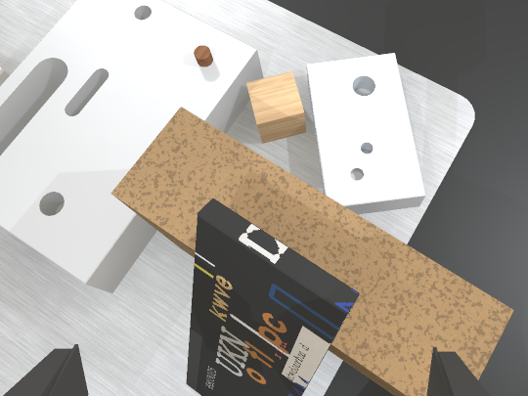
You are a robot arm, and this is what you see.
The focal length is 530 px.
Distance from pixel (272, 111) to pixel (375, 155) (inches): 2.3
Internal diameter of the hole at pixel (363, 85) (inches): 0.5
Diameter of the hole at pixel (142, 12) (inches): 0.4
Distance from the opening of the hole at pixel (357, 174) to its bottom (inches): 0.2
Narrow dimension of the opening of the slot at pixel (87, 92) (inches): 0.4
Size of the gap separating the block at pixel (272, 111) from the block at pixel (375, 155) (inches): 0.2
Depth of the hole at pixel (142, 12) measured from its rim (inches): 0.4
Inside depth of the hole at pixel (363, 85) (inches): 0.6
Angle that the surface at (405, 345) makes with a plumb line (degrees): 90
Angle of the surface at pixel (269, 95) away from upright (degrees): 90
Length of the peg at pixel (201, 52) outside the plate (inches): 0.3
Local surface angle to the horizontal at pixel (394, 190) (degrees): 0
